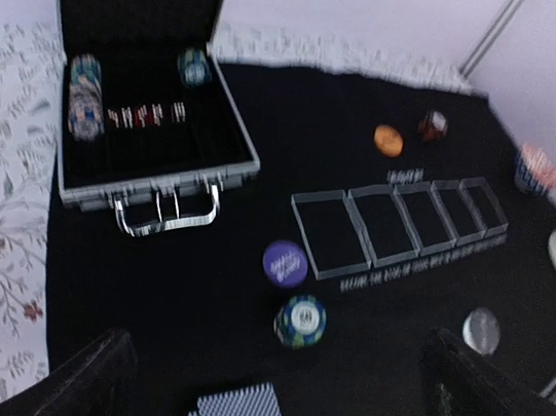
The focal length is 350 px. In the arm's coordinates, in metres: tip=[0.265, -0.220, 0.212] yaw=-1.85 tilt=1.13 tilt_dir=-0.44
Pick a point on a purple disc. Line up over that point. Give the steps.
Purple disc: at (285, 259)
Where the gripper would land: (195, 383)
Error right in the image ≈ 0.078 m
Error up in the image ≈ 0.127 m
Image right, in the arm's axes = (cos(yaw), sin(yaw)) = (cos(-1.85), sin(-1.85)) = (-0.276, -0.961)
Image up, in the arm's axes = (-sin(yaw), cos(yaw)) = (0.961, -0.276)
Move = error right * image right + error up * image up = 0.078 * (-0.276, -0.961) + 0.127 * (0.961, -0.276) = (0.101, -0.110) m
Goal = tip + move = (0.265, -0.220) + (0.101, -0.110) = (0.366, -0.330) m
Distance to move = sqrt(0.101^2 + (-0.110)^2) = 0.149 m
Lined up to begin with (within 0.02 m)? 0.149 >= 0.02, so no
